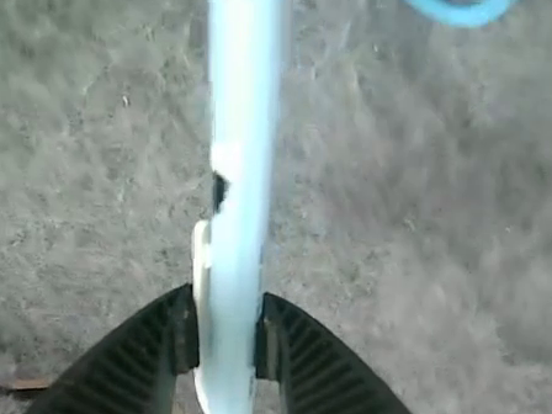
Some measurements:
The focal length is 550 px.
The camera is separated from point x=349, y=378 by 9.9 cm.
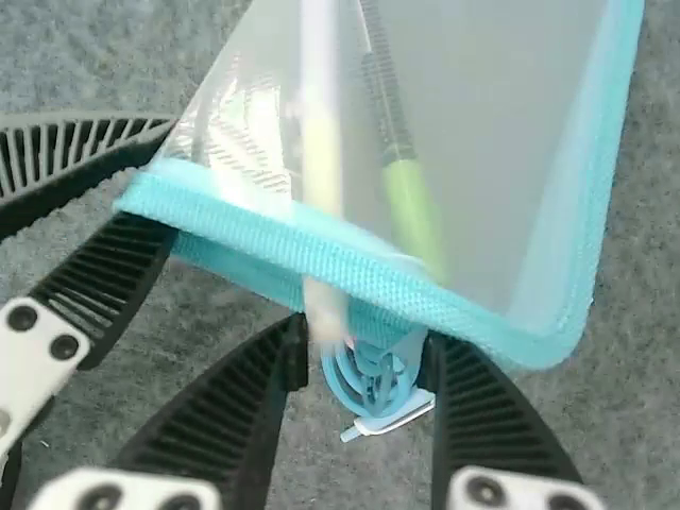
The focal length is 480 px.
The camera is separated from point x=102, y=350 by 11.4 cm.
